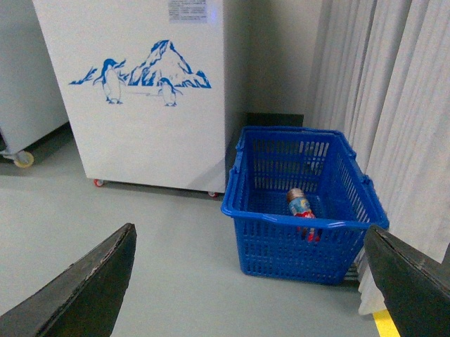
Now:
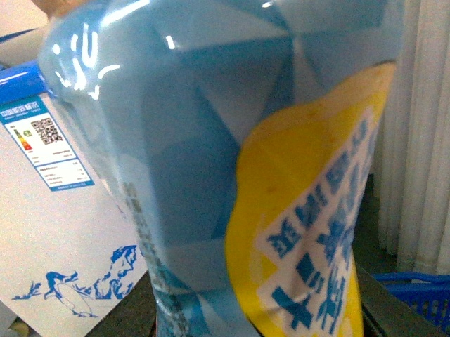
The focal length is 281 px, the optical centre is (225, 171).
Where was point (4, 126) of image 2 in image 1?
out of view
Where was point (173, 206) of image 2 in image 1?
out of view
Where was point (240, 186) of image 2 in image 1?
out of view
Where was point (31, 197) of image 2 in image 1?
out of view
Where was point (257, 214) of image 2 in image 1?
out of view
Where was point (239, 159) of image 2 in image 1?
out of view
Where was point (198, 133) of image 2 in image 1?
out of view
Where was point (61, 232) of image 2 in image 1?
out of view
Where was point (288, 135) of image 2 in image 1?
out of view
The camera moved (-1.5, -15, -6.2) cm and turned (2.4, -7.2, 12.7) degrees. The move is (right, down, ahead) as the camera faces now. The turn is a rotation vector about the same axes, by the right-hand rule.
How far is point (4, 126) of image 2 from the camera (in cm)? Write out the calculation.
Match in image 1: out of view, so can't triangulate
Estimated depth ~ 28.8 cm
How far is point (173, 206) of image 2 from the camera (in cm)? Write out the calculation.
Match in image 1: out of view, so can't triangulate
Estimated depth ~ 5.4 cm
